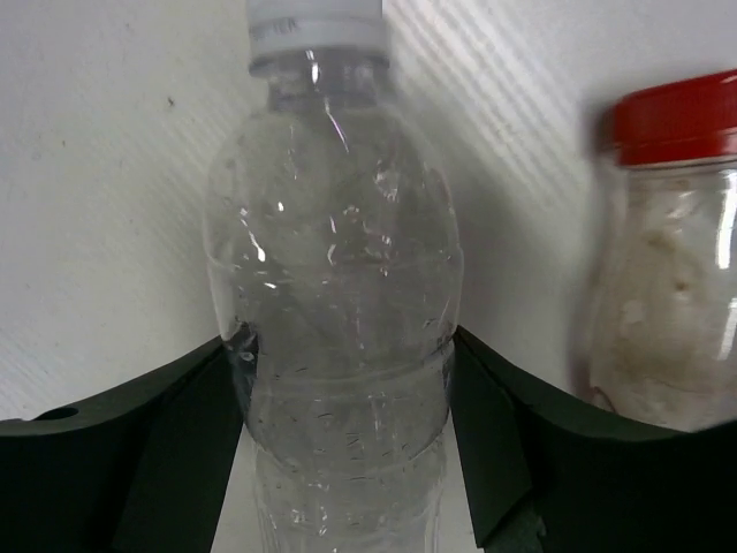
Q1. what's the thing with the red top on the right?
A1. A small clear jar or bottle

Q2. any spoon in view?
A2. No, there's no spoon in view.

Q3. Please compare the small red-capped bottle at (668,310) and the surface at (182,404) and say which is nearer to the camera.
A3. I'd say the surface at (182,404).

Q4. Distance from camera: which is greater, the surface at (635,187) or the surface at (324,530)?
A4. The surface at (324,530) is deeper.

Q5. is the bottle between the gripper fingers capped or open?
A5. Capped

